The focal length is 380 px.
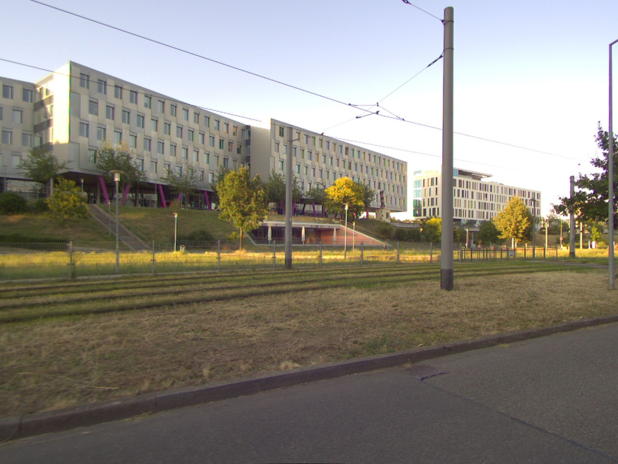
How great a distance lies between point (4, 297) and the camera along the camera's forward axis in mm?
8190

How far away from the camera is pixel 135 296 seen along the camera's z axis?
8.38 metres

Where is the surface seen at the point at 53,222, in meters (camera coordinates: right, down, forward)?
(-31.37, -1.17, 46.65)

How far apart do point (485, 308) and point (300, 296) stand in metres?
3.81

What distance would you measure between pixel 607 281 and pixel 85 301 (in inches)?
543

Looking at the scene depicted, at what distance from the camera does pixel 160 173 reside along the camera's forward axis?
70.9 m

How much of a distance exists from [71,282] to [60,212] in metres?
42.0

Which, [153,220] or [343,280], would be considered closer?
[343,280]

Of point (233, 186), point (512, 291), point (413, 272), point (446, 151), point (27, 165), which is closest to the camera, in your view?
point (512, 291)

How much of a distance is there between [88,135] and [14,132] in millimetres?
16220

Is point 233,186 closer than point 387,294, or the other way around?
point 387,294

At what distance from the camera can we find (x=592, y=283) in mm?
11584

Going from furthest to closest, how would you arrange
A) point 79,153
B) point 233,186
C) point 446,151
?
point 79,153 → point 233,186 → point 446,151

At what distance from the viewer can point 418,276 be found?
41.1 feet

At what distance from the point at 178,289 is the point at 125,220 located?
157ft

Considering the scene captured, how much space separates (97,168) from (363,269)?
60.0 metres

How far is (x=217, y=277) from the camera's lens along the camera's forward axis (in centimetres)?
1217

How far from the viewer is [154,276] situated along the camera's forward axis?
12359 millimetres

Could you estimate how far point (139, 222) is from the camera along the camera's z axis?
52.5 metres

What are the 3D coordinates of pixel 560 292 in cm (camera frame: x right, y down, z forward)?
(651, 151, 987)

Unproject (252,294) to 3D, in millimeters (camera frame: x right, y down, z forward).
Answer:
(-1341, 1404, 8951)

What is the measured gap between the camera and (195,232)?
50.6m

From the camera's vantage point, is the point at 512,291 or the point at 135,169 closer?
the point at 512,291
